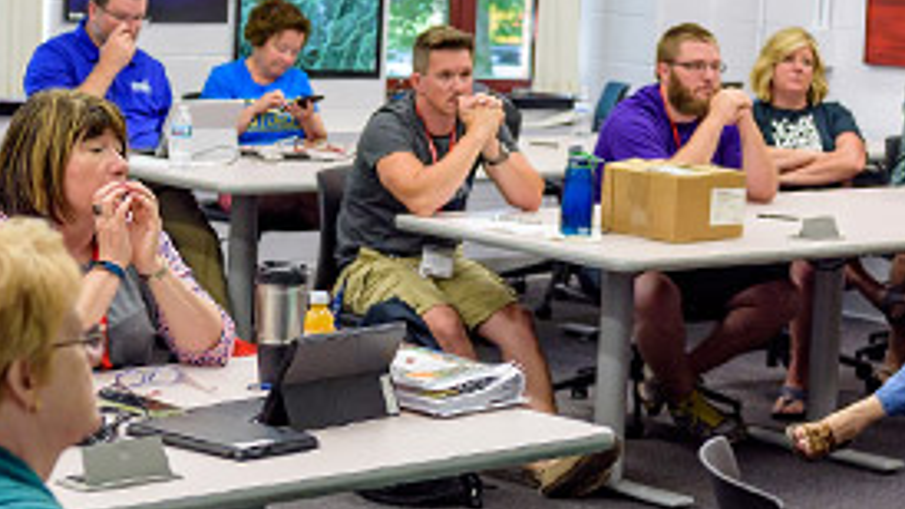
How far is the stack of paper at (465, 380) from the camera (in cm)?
411.5
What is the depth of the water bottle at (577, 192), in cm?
637.9
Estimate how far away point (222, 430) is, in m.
3.713
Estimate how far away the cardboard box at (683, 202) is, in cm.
634.4
